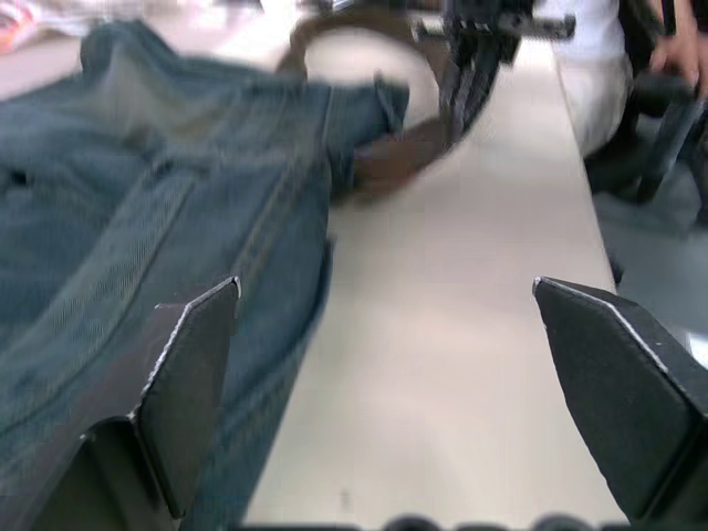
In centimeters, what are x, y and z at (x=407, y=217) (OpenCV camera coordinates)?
(3.5, -2.8, 26.5)

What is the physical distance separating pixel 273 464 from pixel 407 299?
0.324ft

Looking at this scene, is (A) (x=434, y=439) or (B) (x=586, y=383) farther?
(A) (x=434, y=439)

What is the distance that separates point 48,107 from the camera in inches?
14.61

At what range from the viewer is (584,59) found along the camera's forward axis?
96.4 cm

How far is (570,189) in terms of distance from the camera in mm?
287

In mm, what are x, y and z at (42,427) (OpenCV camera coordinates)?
(-111, 59, 156)

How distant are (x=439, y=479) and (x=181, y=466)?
112mm

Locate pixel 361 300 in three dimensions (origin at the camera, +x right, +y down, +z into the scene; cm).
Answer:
(0.5, 1.8, 21.7)

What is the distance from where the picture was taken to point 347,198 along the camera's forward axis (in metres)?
0.282

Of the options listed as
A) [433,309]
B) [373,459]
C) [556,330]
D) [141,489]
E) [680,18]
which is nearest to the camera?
[141,489]

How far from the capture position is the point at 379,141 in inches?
11.99

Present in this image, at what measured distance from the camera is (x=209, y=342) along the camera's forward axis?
0.270 feet

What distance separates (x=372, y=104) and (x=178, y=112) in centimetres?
16.2

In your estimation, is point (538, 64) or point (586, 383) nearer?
point (586, 383)

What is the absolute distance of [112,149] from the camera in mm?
309

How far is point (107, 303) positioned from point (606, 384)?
189 millimetres

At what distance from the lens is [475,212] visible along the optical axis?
0.882 ft

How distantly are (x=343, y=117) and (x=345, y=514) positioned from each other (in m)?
0.262

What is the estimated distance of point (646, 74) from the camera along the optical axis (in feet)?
2.776

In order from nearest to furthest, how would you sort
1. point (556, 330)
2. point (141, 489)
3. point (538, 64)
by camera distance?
point (141, 489) → point (556, 330) → point (538, 64)

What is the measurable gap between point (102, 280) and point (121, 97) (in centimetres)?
23.9

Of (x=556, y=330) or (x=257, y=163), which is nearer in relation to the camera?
(x=556, y=330)
